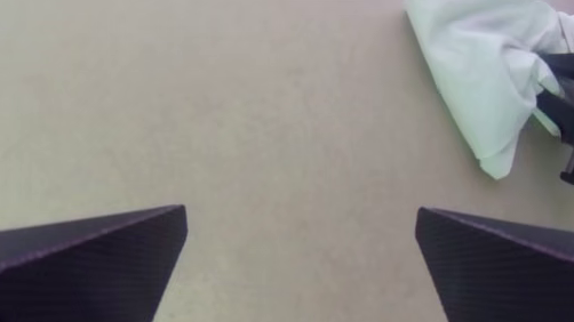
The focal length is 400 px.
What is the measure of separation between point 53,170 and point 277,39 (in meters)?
0.18

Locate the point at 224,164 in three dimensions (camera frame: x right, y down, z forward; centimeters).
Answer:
(-3.9, 0.3, 24.8)

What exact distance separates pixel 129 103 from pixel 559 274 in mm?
240

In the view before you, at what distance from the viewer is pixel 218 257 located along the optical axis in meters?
0.24

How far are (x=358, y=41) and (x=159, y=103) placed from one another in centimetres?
15.7

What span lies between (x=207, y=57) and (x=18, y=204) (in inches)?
6.26

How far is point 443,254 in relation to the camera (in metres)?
0.09

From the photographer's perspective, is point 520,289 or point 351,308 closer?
point 520,289

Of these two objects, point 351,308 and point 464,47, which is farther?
point 464,47

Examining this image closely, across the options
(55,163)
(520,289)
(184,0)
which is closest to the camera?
(520,289)

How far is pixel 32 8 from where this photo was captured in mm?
220

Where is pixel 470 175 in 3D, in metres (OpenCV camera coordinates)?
(0.153, 0.015, 0.307)

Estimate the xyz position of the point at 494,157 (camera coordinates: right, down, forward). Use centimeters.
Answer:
(17.5, 0.0, 30.3)

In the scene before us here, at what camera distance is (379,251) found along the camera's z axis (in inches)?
10.66

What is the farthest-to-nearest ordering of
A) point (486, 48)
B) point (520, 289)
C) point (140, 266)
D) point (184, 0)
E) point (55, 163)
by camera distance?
point (486, 48) → point (184, 0) → point (55, 163) → point (140, 266) → point (520, 289)

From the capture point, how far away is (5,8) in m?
0.21

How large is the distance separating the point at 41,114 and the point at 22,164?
0.04 meters

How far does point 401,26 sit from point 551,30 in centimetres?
17.8

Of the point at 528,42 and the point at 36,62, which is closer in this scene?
the point at 36,62

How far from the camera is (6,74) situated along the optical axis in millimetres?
210

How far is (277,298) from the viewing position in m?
0.24

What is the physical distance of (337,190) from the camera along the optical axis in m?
0.27

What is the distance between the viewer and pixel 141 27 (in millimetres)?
243
